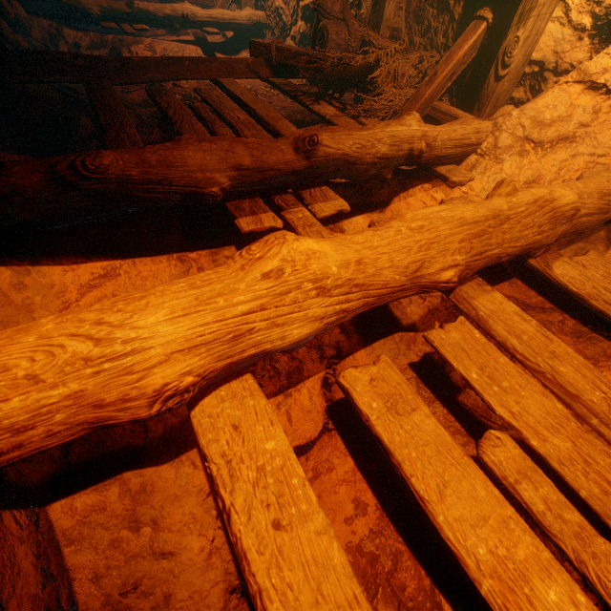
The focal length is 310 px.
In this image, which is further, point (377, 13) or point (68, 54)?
point (377, 13)

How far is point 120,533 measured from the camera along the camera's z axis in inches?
49.8

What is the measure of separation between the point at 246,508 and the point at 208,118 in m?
3.06

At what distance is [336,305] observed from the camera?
3.69 feet

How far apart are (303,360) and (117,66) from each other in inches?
141

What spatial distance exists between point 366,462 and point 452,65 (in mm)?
3633

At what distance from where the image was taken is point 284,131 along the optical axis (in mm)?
2707

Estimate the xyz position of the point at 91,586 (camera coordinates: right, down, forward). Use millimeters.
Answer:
(-834, 1095, 1189)

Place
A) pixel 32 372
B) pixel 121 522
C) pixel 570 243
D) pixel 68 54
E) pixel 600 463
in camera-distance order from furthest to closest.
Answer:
1. pixel 68 54
2. pixel 570 243
3. pixel 121 522
4. pixel 600 463
5. pixel 32 372

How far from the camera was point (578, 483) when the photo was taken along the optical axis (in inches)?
39.9

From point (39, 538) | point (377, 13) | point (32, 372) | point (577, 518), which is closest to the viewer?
point (32, 372)

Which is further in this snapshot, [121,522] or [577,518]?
[121,522]

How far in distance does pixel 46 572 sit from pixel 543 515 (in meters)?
1.68

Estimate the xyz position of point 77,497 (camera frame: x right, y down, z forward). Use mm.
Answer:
(-950, 802, 1274)

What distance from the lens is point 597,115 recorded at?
2514 mm

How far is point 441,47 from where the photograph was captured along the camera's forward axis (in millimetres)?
3553

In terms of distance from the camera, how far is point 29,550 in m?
1.05

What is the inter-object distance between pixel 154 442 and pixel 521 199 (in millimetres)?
2191

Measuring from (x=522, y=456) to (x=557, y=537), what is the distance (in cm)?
22

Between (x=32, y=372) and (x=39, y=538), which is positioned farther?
(x=39, y=538)

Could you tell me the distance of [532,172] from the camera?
101 inches

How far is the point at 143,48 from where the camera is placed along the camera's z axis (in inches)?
217

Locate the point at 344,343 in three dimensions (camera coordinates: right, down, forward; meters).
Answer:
(0.25, 0.24, 1.94)
